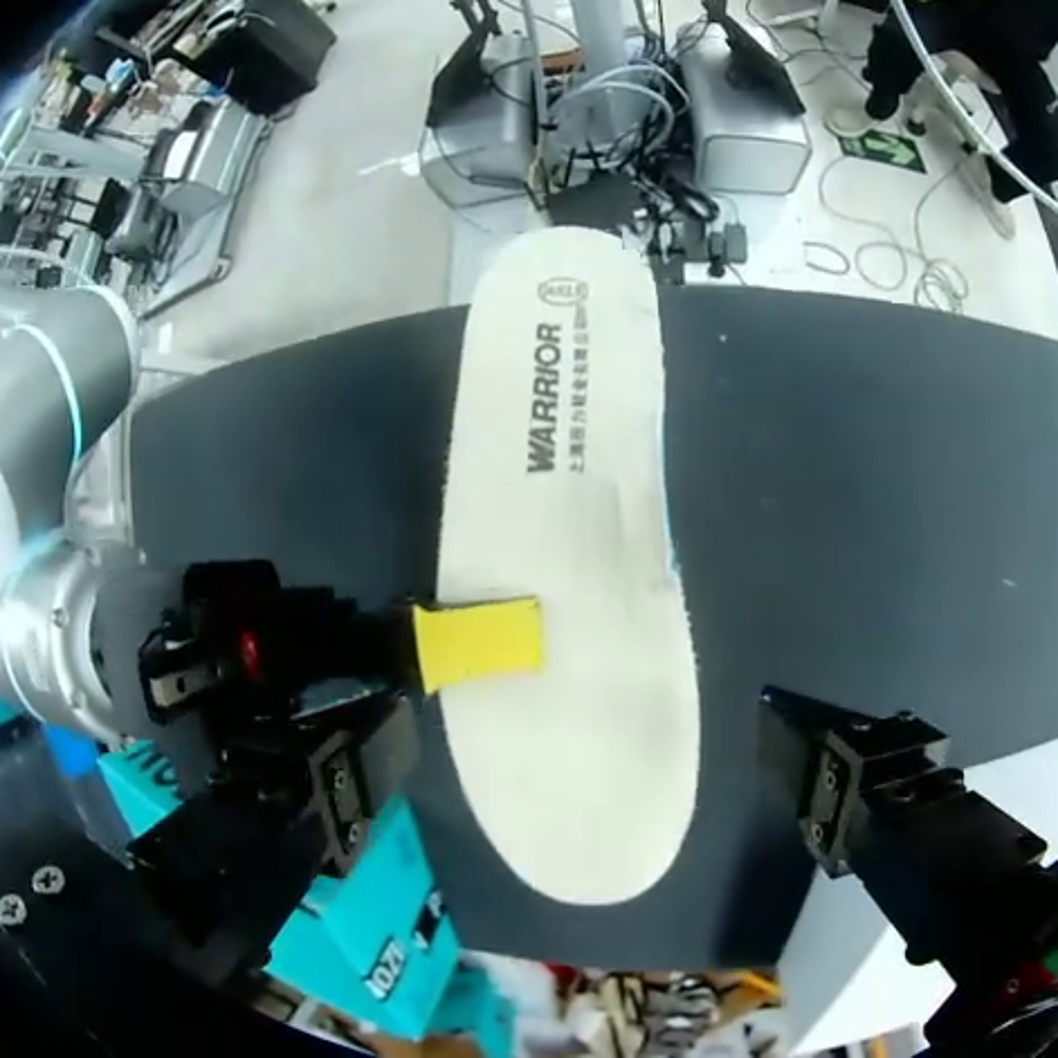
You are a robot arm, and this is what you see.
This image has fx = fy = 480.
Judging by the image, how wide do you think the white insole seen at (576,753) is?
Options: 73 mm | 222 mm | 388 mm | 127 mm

73 mm

